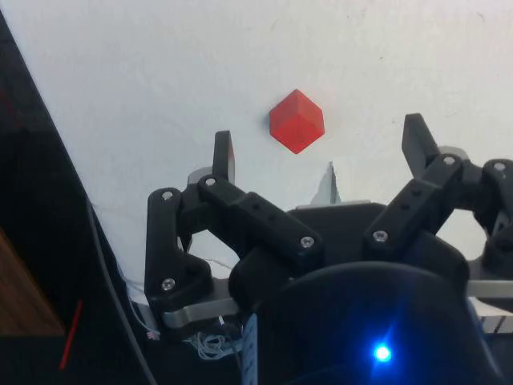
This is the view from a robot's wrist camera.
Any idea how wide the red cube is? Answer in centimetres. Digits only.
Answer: 6.9
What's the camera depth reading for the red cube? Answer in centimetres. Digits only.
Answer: 58.3
